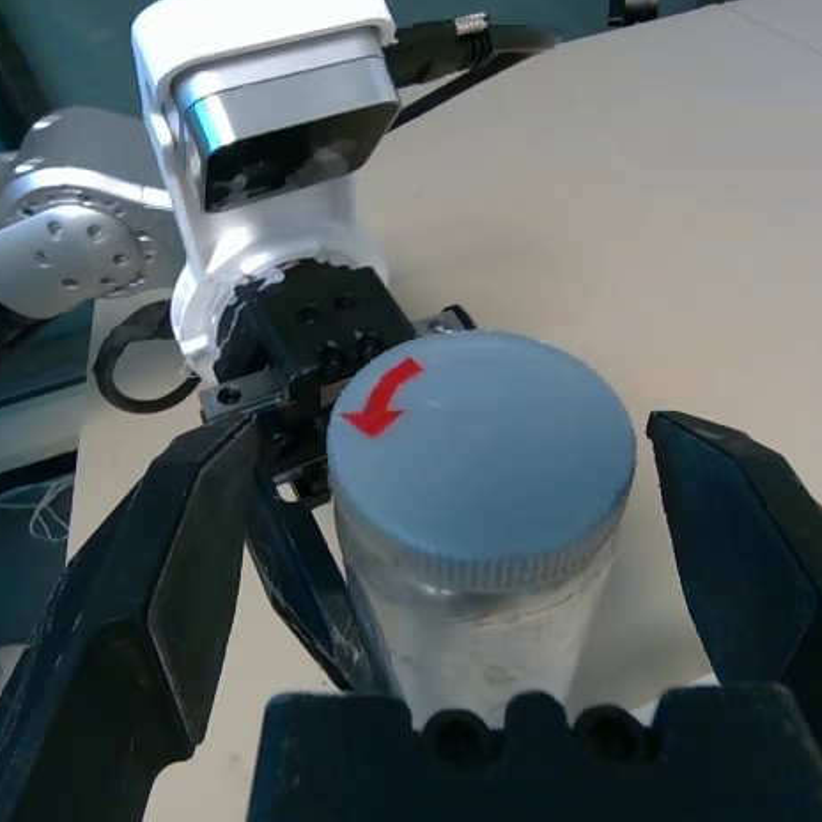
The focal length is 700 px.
How far should the jaws open to grab the ribbed grey cap in centimetres? Just the number. 5.1
